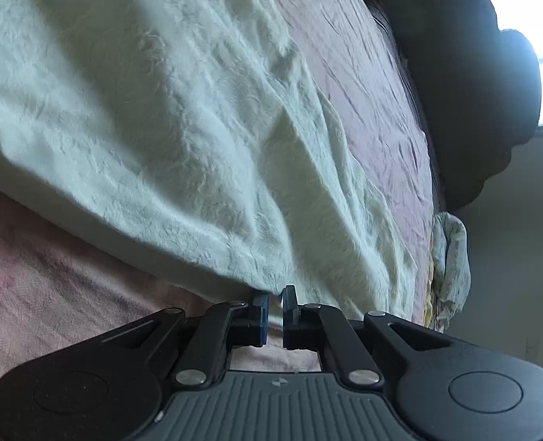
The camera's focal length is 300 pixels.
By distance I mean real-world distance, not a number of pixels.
the spot at x=37, y=259 → the spot at x=356, y=16 length: 19.0 in
viewer distance to the spot at x=356, y=16: 14.3 in
lens-to-spot at x=119, y=309 distance: 4.3 in
the spot at x=443, y=321 depth from viewpoint: 36.9 in
the spot at x=64, y=331 distance from viewpoint: 3.5 in
farther of the spot at x=487, y=85 and the spot at x=327, y=342: The spot at x=487, y=85
measured depth of the spot at x=37, y=259: 3.2 in
